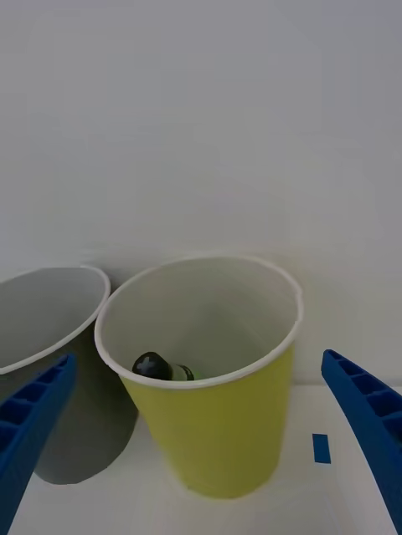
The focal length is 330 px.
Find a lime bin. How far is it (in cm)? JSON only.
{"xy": [226, 435], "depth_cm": 30.6}
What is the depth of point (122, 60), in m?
0.33
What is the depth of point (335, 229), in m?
0.38
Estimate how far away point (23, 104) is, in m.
0.36
